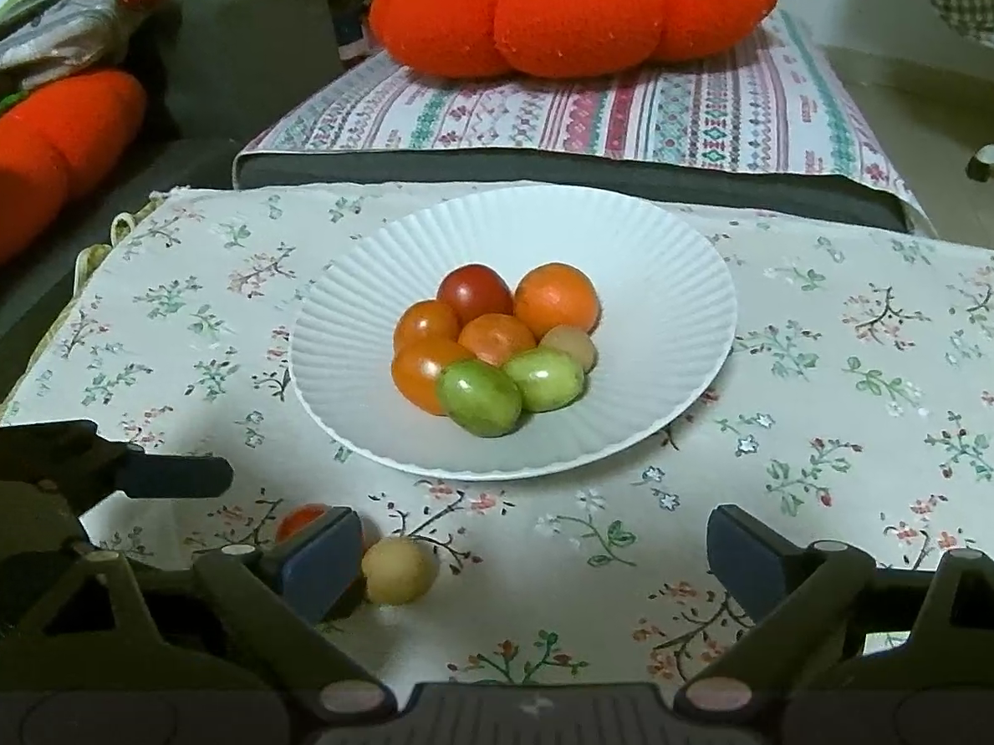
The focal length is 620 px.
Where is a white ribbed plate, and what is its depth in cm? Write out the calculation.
Pixel: (649, 296)
Edge pixels: (289, 359), (737, 307)
Apparent span = sqrt((737 - 289)**2 + (359 - 307)**2) = 451 px
Physical span ~ 20.3 cm
Distance = focal length * physical span / apparent span = 620 * 20.3 / 451 = 27.9 cm
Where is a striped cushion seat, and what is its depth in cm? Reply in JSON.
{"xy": [624, 112], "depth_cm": 41.6}
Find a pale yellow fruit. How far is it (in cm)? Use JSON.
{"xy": [398, 571], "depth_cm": 21.4}
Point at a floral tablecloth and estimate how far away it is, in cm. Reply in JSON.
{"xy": [916, 387], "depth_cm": 27.5}
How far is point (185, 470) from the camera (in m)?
0.229
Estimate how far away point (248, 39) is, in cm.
53.0
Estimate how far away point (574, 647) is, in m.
0.202
